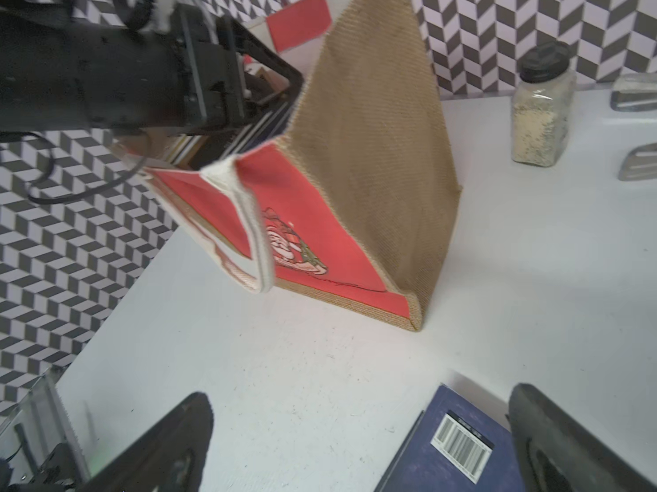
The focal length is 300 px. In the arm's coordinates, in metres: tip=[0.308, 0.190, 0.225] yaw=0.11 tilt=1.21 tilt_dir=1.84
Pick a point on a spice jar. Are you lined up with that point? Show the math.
Spice jar: at (544, 111)
Spot straight below the gripper: (431, 468)
Gap right in the image ≈ 0.176 m
Gap up in the image ≈ 0.267 m
Image right, in the arm's axes = (cos(yaw), sin(yaw)) = (cos(0.11), sin(0.11)) = (0.994, 0.110)
Image up, in the arm's axes = (-sin(yaw), cos(yaw)) = (-0.110, 0.994)
Move = gap right × image right + gap up × image up = 0.176 × (0.994, 0.110) + 0.267 × (-0.110, 0.994) = (0.146, 0.285) m
New position = tip + move = (0.308, 0.190) + (0.146, 0.285) = (0.454, 0.475) m
Length of the move = √(0.146² + 0.285²) = 0.320 m
Lined up (within 0.02 m)? 0.320 ≥ 0.02, so no
